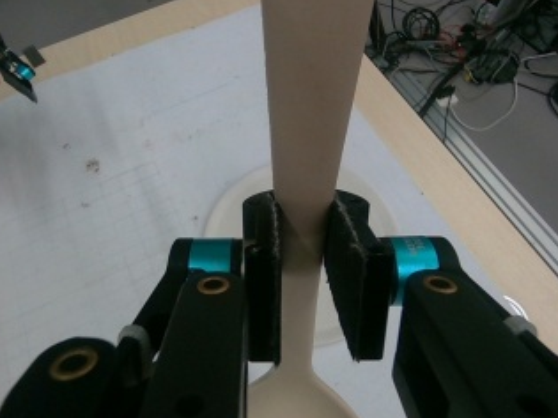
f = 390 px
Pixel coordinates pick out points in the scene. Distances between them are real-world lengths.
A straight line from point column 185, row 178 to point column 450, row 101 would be 113 cm long.
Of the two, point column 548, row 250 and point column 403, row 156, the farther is point column 548, row 250.
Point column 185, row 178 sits 46 cm from the camera.
